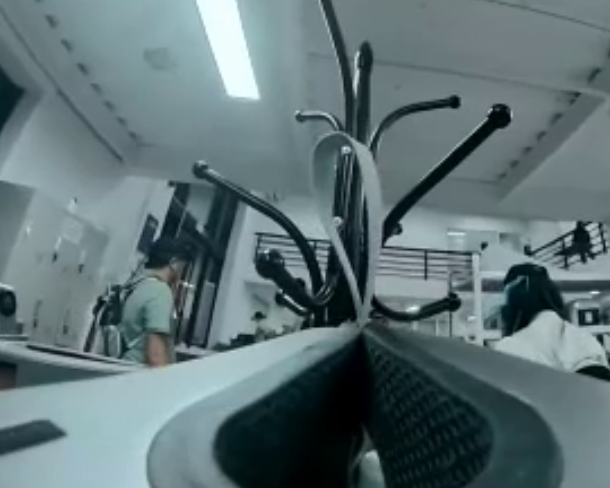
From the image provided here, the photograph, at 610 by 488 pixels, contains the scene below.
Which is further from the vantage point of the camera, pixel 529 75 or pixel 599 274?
pixel 599 274

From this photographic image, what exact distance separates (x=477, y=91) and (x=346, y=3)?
1.014 m

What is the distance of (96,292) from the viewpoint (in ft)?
8.613

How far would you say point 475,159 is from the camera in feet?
8.314

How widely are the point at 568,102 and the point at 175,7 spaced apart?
8.365 ft

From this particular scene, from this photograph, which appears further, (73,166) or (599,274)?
(73,166)

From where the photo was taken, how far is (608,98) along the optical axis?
1.368m

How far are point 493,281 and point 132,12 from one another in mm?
2996

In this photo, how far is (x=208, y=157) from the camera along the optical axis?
3.172 m

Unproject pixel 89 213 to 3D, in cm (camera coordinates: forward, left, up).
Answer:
(302.1, 201.6, 20.1)

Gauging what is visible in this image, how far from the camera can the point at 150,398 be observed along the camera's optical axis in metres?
0.074

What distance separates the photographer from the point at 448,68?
167.2 cm

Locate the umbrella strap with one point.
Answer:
[369,206]

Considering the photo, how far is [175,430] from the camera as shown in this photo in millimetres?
65

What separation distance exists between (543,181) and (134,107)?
370.1 cm

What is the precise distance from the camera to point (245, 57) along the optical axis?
4.742 ft

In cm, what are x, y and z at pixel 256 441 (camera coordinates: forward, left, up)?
(7.8, 1.2, -4.6)

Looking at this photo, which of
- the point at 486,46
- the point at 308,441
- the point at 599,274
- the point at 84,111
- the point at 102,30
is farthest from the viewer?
the point at 84,111
